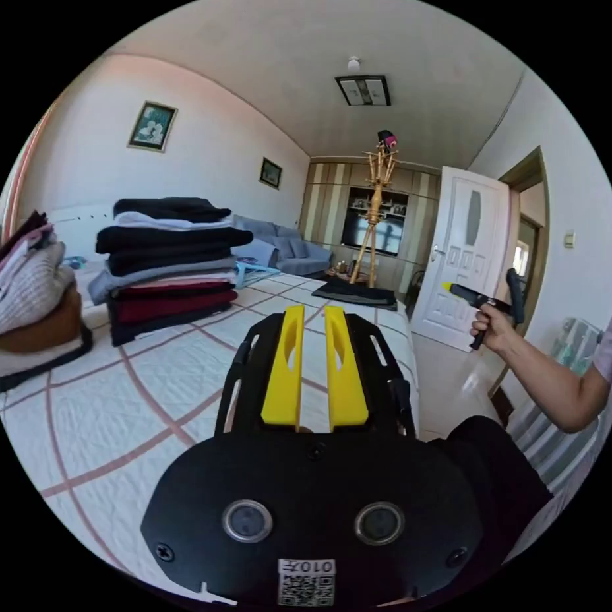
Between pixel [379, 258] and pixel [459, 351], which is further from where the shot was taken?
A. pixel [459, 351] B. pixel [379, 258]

B. pixel [379, 258]

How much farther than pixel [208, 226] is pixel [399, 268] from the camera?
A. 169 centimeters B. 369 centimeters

B. 369 centimeters

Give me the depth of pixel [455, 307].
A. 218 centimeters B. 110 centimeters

A. 218 centimeters

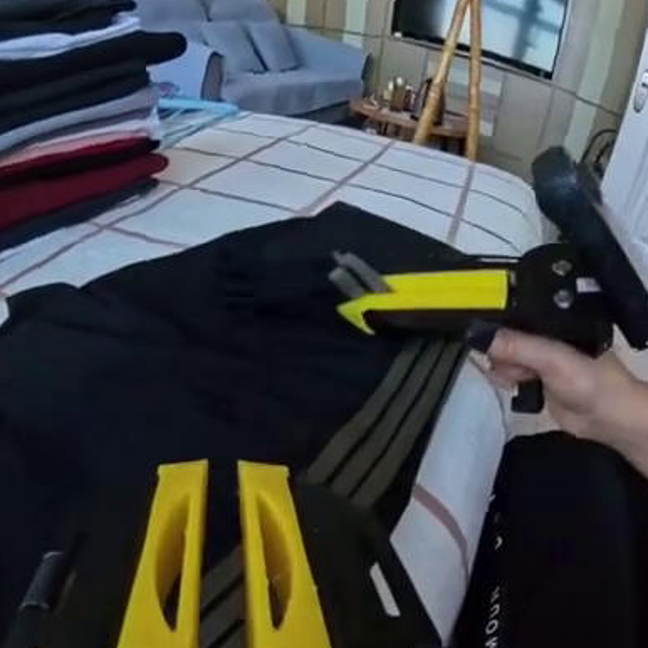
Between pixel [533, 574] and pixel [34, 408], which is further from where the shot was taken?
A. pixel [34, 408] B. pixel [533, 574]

B. pixel [533, 574]

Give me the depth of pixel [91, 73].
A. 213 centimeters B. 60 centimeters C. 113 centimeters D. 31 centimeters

B. 60 centimeters

